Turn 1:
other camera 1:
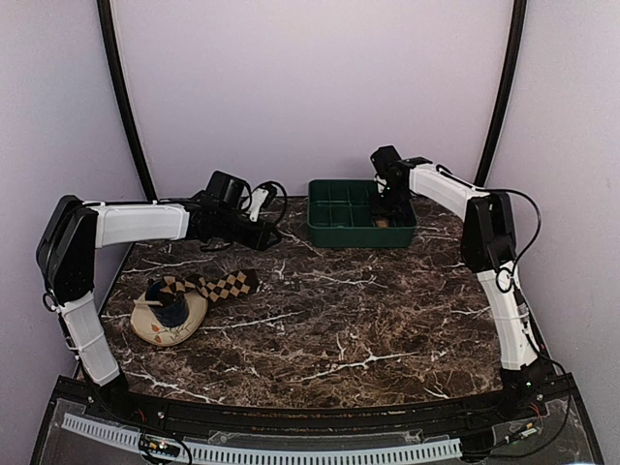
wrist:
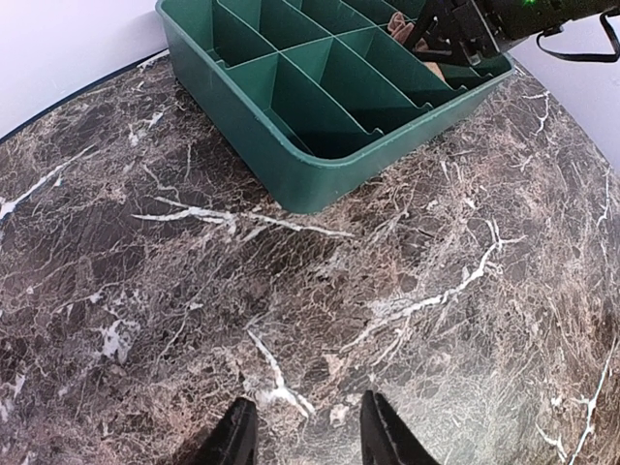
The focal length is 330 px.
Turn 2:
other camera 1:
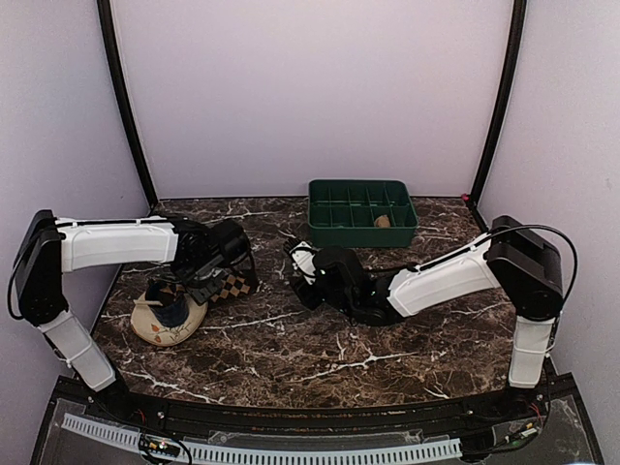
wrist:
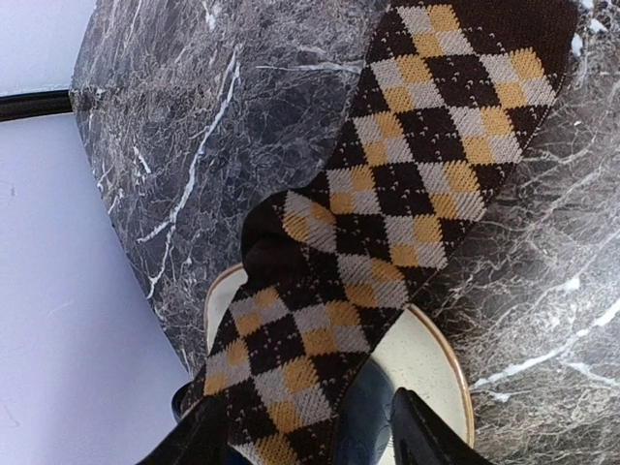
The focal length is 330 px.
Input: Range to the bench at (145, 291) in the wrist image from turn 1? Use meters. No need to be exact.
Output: 0.21 m or so.
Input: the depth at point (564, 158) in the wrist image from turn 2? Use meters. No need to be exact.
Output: The camera is 0.10 m from point (564, 158) in the wrist image from turn 2.
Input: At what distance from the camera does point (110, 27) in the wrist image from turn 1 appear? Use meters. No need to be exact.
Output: Maybe 0.26 m.
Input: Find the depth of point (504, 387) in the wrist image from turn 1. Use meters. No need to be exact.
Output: Estimated at 0.22 m.
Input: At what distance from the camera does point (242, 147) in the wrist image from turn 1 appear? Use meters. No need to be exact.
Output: Close to 0.24 m.
